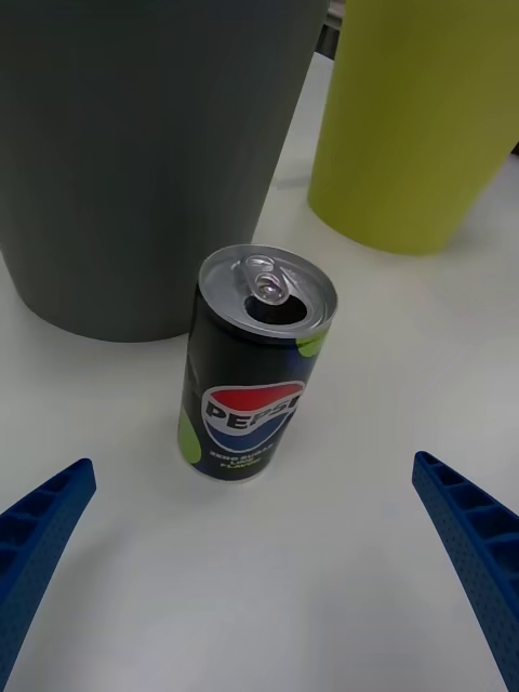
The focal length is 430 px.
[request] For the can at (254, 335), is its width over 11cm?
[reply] no
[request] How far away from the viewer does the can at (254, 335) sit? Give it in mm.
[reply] Depth: 141mm.
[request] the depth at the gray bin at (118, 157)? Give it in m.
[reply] The camera is 0.180m from the gray bin at (118, 157).
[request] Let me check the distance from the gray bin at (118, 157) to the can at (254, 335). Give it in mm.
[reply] It comes to 104mm.
